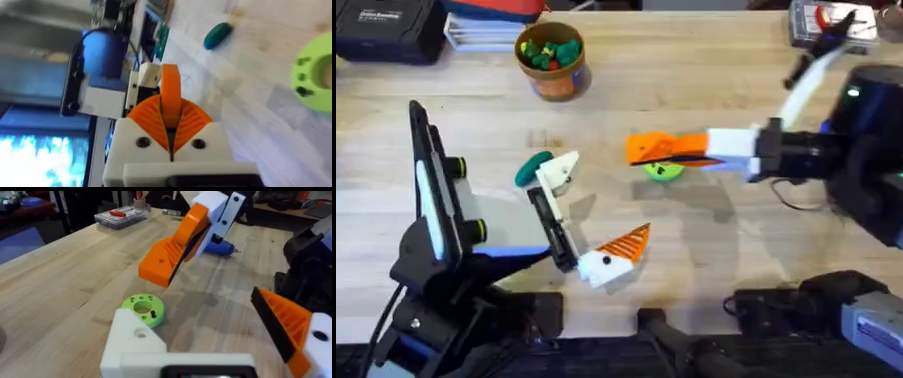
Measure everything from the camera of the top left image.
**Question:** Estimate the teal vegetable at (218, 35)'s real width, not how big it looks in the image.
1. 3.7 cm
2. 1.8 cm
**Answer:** 1

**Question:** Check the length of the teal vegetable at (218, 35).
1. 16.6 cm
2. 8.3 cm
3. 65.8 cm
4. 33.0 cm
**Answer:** 2

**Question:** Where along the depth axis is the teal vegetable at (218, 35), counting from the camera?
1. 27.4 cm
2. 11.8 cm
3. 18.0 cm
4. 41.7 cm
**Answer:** 4

